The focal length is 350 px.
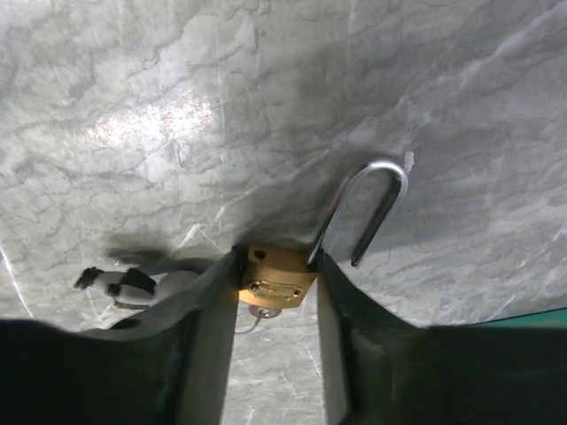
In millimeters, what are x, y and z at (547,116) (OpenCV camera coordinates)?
(81, -30, 108)

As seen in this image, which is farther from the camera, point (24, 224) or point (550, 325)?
point (24, 224)

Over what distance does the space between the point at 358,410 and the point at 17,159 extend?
0.133 meters

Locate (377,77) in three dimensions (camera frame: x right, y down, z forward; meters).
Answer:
(0.025, -0.039, 0.101)

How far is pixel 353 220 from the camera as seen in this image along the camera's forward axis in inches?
5.35

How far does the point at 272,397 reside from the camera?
0.241m

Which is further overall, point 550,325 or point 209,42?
point 209,42

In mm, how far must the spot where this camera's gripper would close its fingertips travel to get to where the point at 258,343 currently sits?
74

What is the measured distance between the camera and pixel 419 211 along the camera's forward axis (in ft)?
0.435

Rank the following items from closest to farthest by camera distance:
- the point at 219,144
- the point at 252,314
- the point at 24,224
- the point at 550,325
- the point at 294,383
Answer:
the point at 550,325 < the point at 219,144 < the point at 24,224 < the point at 252,314 < the point at 294,383

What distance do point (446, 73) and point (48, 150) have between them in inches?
5.12

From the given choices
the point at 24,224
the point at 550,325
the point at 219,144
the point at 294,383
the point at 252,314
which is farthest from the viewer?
the point at 294,383

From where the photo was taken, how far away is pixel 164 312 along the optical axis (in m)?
0.078

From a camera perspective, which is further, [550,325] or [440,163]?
[440,163]

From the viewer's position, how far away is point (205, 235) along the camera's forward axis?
142mm

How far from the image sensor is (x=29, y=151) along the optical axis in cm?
11.8

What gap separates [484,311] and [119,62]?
189mm

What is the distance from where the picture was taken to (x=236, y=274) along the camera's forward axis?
0.436ft

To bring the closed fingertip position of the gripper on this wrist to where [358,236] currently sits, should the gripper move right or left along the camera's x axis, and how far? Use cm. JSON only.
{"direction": "right", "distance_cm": 3.3}

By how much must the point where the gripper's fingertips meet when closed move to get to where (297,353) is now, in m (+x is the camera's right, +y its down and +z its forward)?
(0.009, 0.065, 0.053)

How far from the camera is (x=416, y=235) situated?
14.1 cm

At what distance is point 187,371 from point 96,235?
9.4 centimetres

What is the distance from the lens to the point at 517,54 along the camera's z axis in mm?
96

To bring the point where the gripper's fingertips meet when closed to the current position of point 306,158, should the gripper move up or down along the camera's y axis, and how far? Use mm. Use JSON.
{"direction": "up", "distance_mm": 36}

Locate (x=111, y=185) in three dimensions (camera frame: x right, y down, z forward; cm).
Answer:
(-6.5, -0.9, 12.7)

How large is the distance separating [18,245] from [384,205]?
154 millimetres

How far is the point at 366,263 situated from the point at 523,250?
6.6 cm
